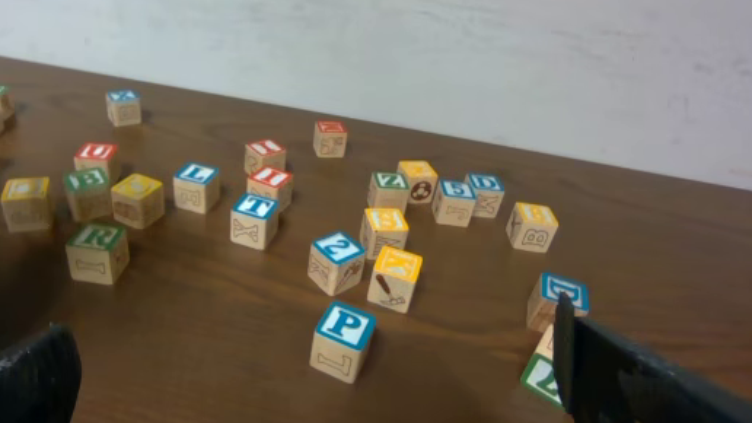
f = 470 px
| depth at the cube near (344,328) | 27.5 cm. |
| width across the cube near (344,328) | 3.1 cm. |
